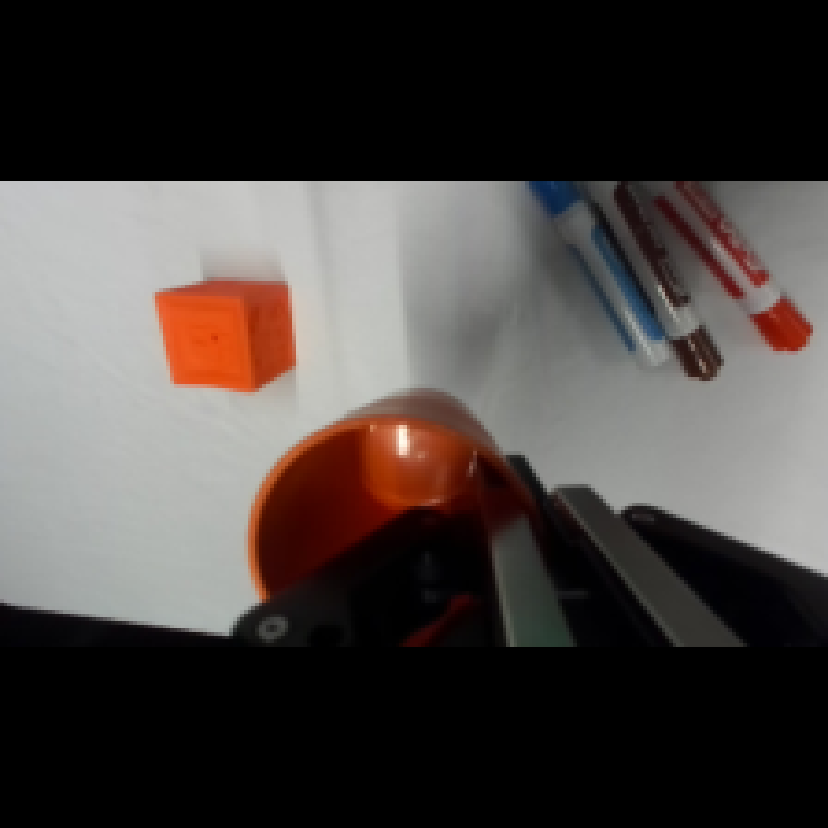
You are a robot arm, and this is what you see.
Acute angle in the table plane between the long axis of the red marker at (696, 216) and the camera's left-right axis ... 44°
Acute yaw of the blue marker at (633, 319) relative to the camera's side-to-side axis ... 54°
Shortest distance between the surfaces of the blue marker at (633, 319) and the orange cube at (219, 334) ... 6.0 inches
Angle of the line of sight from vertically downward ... 27°
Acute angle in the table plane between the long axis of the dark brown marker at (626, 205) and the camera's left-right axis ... 55°
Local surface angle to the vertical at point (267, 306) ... 1°
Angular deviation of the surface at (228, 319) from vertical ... 86°
